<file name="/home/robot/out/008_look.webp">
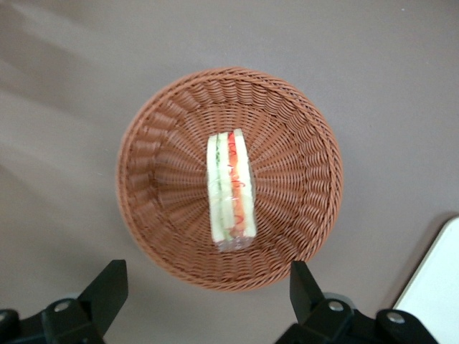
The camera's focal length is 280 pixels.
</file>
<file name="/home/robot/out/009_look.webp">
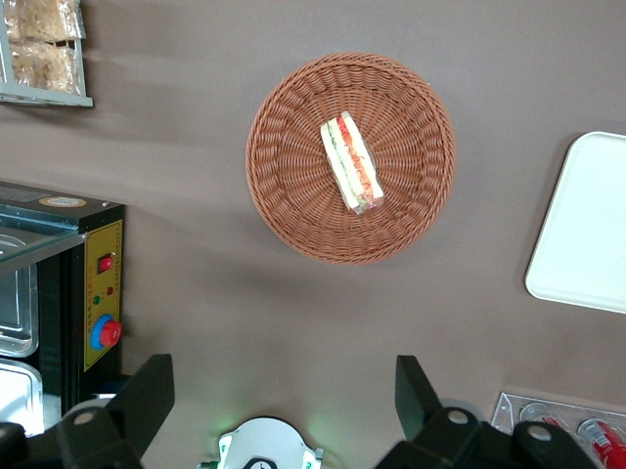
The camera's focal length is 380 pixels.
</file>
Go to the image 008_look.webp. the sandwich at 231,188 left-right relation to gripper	right
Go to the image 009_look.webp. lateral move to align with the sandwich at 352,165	right 6.2cm
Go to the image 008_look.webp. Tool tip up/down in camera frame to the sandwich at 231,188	up
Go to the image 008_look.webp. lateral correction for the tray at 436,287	right
